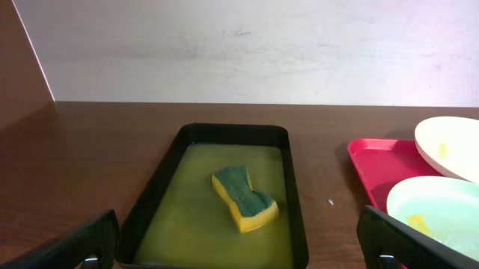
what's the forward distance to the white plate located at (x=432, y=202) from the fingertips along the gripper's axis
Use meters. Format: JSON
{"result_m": 0.182}
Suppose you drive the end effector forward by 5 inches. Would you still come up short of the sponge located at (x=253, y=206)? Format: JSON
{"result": true}
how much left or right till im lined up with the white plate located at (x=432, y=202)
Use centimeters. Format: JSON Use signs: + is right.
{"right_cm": 26.1}
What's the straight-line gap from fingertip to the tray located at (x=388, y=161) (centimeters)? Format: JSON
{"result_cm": 39.8}
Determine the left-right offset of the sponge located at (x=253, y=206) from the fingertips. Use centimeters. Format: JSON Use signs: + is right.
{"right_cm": 1.6}
